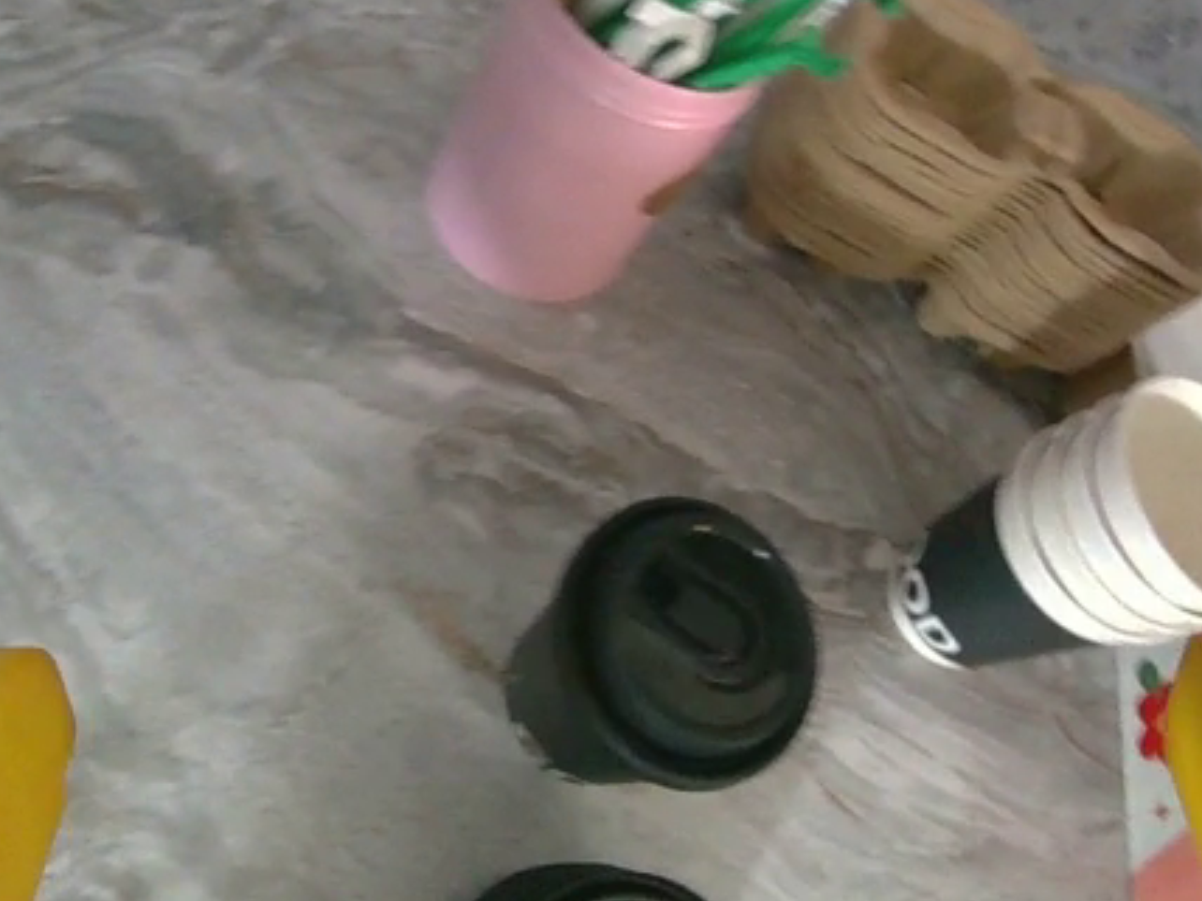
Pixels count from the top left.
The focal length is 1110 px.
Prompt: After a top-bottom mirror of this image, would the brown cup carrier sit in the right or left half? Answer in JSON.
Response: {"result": "right"}

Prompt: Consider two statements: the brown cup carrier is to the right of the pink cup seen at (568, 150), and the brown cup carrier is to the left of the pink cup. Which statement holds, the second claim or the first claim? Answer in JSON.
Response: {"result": "the first claim"}

